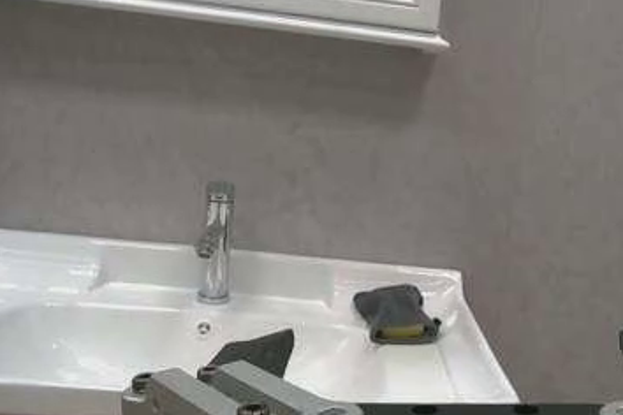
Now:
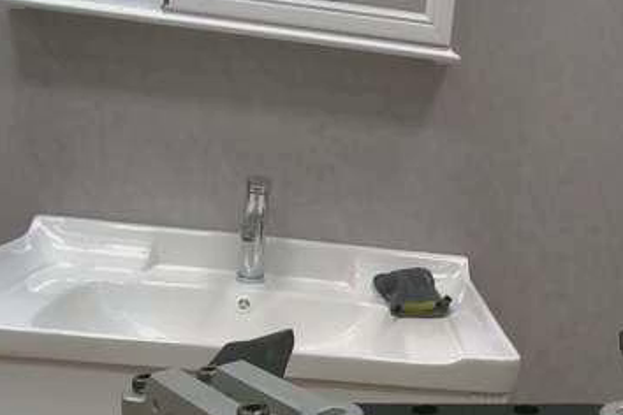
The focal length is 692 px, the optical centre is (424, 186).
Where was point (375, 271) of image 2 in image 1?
[356, 289]
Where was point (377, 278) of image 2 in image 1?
[358, 297]
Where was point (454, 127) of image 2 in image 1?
[445, 125]
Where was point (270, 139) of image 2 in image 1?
[235, 140]
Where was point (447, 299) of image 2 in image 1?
[437, 322]
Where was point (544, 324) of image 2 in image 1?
[547, 346]
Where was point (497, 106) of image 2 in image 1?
[492, 101]
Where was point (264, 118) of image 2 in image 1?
[228, 116]
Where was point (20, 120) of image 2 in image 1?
out of view
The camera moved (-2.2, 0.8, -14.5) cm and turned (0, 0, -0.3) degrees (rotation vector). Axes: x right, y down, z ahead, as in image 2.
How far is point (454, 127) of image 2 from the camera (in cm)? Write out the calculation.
Same point in image 1: (445, 125)
Lens distortion: small
With the camera's turn undone = (445, 125) rotated by (0, 0, 0.3) degrees = (445, 125)
Parallax in x = 445 - 454 = -9 px, too small to triangulate
Depth by eye ≈ 124.3 cm
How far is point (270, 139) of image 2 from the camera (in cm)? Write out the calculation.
Same point in image 1: (235, 140)
Lens distortion: small
With the camera's turn undone = (235, 140) rotated by (0, 0, 0.3) degrees = (235, 139)
Parallax in x = 235 - 270 = -35 px
Pixels from centre = 235 - 424 = -189 px
Depth = (focal length * move right - pixels from centre * move ahead) / parallax = (692 * (-2.2) - (-189) * (-14.5)) / (-35) = (-1522.4 - 2740.5) / (-35) = -4262.9 / (-35) = 121.8 cm
